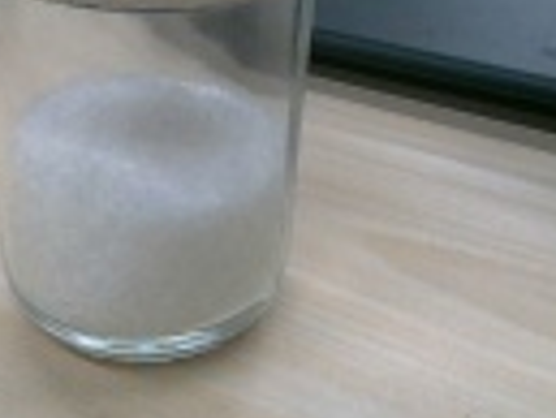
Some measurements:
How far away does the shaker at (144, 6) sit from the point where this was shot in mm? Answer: 139 mm
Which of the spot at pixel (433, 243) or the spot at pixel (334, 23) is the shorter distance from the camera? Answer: the spot at pixel (433, 243)
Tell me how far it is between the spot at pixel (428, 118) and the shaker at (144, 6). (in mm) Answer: 162 mm
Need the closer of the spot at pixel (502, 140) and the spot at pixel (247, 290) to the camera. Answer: the spot at pixel (247, 290)
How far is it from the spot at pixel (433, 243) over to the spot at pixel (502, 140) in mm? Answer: 61 mm
